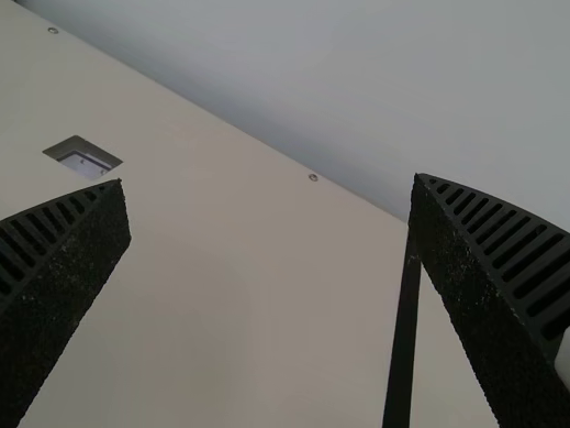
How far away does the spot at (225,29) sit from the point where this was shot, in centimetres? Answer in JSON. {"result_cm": 61.6}
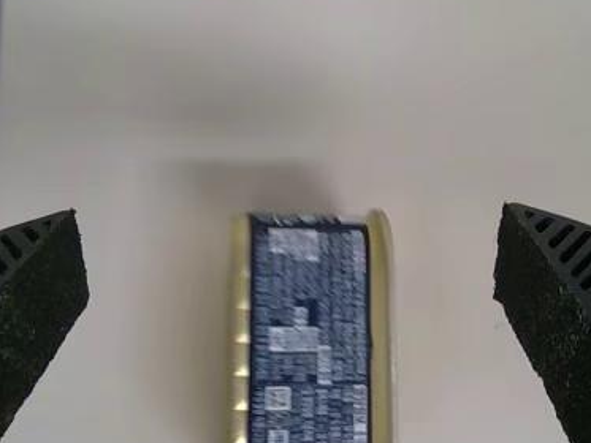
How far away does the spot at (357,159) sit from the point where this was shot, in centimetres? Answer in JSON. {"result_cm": 26.6}
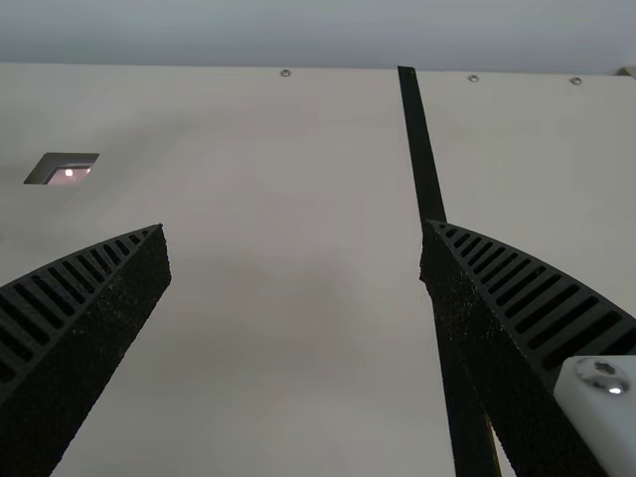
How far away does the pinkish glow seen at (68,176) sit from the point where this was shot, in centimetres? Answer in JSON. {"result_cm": 41.0}
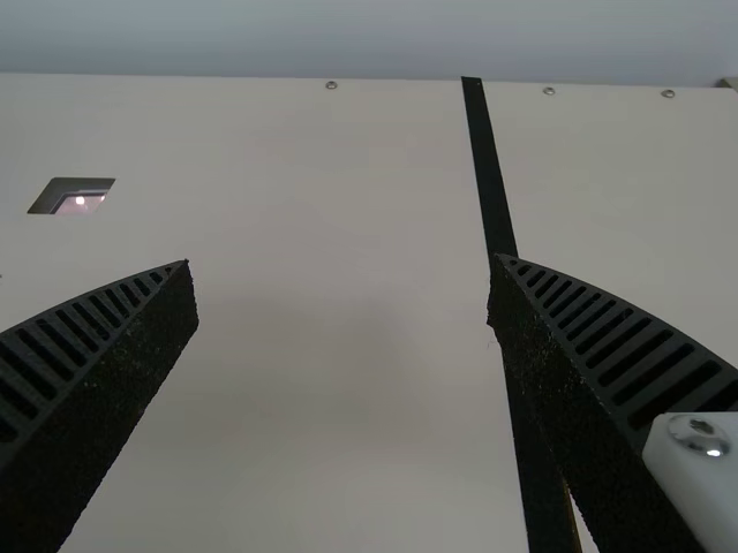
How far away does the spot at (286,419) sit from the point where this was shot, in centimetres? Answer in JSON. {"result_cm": 28.4}
